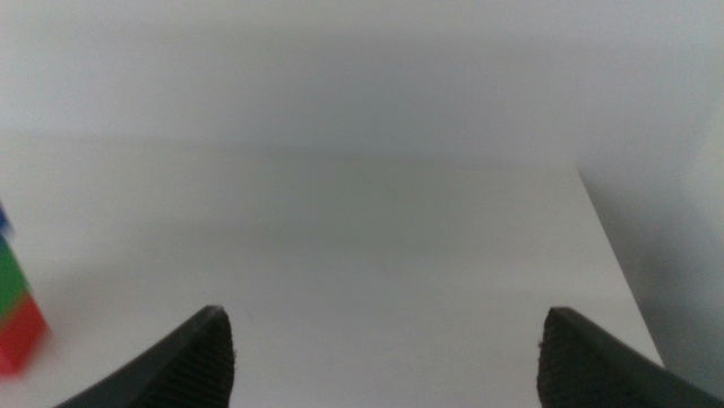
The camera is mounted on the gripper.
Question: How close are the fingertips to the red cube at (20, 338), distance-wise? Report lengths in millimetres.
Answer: It measures 385 mm.

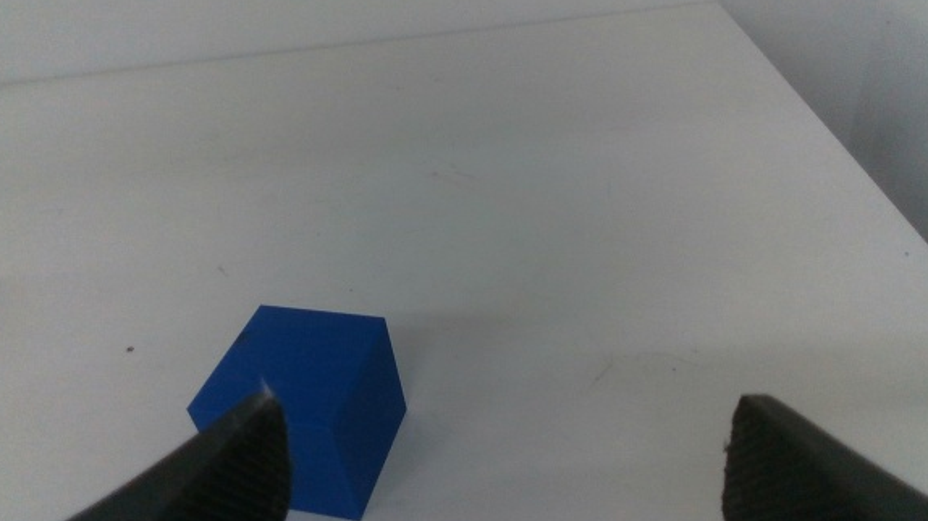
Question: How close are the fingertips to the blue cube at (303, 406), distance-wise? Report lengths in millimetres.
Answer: It measures 121 mm.

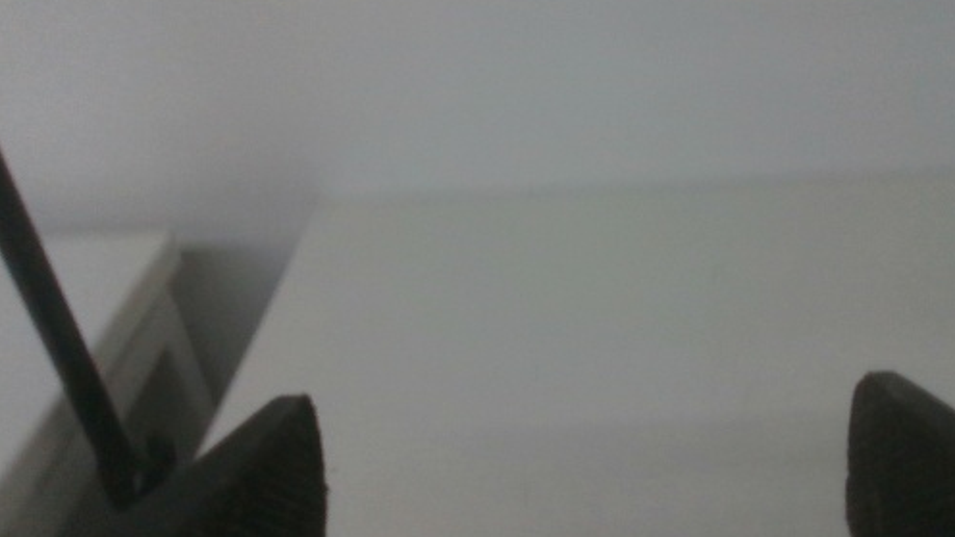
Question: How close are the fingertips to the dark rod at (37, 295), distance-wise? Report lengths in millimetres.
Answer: It measures 437 mm.

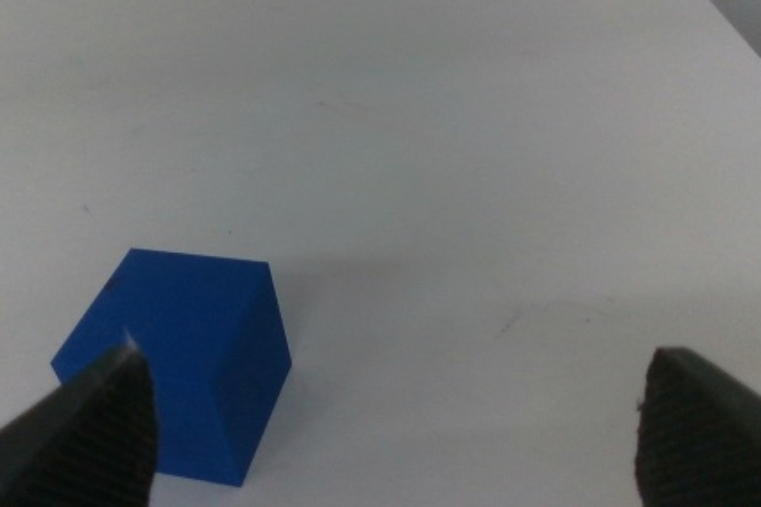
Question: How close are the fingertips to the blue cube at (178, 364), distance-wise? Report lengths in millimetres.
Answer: It measures 119 mm.

